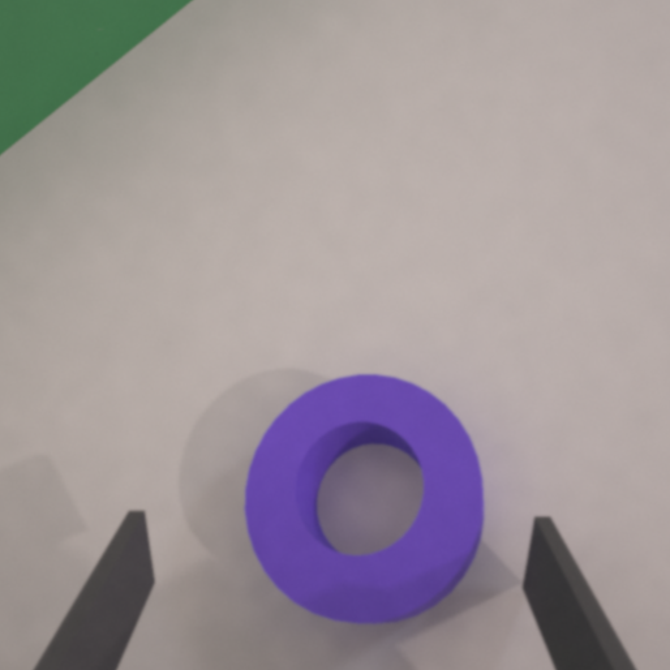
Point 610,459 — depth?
I'd estimate 0.13 meters.

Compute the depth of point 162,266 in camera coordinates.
About 0.21 meters from the camera.

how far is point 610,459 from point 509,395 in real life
About 0.03 meters.

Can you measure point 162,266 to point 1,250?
It's about 0.09 meters.

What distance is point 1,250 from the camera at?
Its depth is about 0.24 meters.

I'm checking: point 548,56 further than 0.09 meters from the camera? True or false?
True.

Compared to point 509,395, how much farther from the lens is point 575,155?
I'd say 0.04 meters.

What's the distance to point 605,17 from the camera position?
Roughly 0.21 meters.

